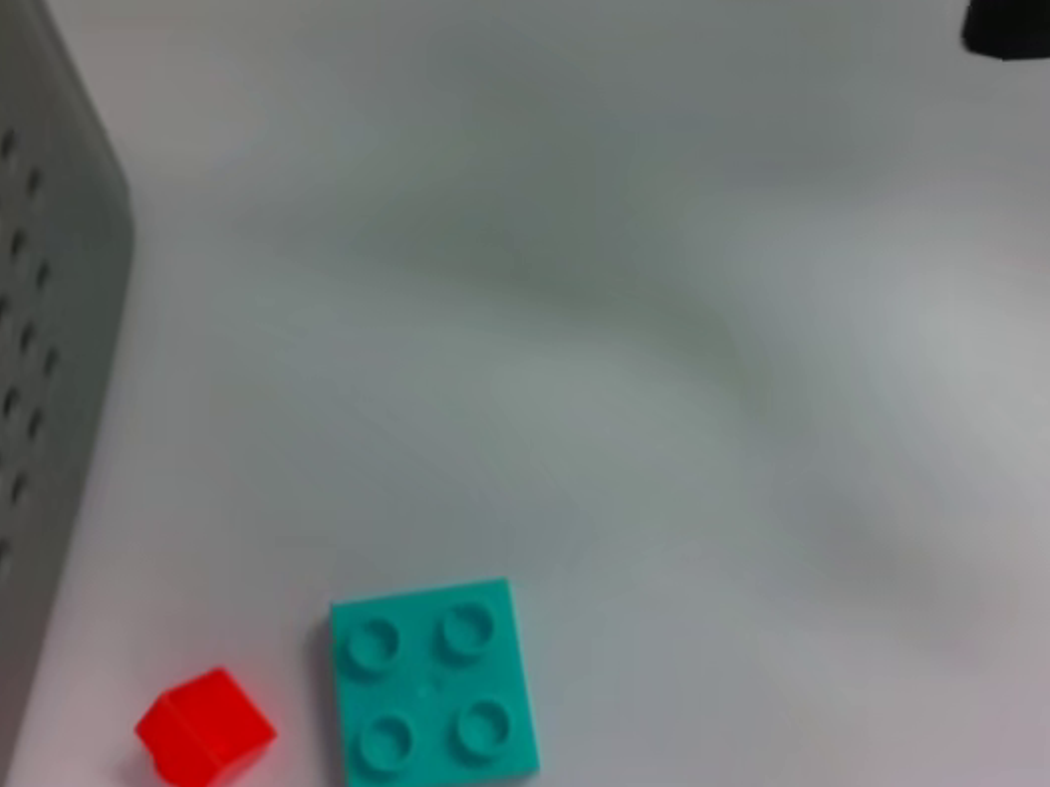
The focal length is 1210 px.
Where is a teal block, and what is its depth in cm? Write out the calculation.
Position in the image: (431, 684)
Edges: (336, 710), (527, 680)
Size in pixels = √((527 - 336)² + (710 - 680)²) = 193 px
Physical size ≈ 3.1 cm
Distance from the camera = focal length × physical size / size in pixels = 1210 × 3.1 / 193 = 19.4 cm
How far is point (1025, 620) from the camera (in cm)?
20.8
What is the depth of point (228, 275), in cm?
23.8
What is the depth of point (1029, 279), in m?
0.232
